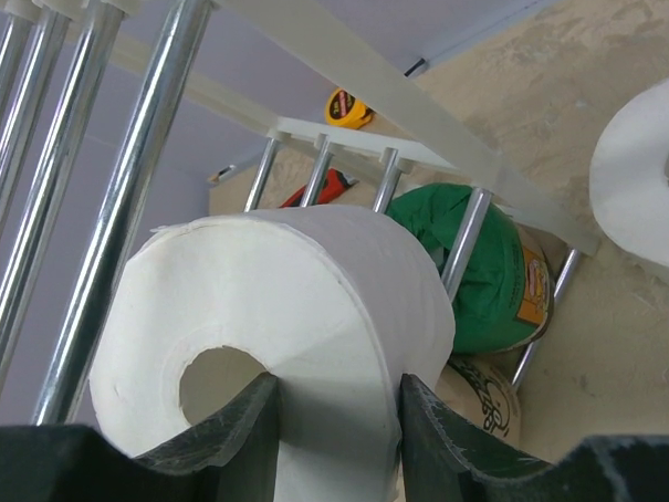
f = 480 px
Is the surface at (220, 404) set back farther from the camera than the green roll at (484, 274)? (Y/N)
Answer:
N
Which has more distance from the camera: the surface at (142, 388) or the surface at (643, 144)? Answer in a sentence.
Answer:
That would be the surface at (643, 144).
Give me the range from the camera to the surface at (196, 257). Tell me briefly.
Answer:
Roughly 0.144 m.
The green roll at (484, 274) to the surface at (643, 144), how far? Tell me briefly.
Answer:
Close to 0.119 m.
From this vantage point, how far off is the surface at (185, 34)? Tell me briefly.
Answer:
0.114 m, roughly.
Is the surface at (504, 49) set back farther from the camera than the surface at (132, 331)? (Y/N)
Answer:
Y
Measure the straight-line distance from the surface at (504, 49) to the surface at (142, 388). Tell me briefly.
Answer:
Looks like 0.438 m.
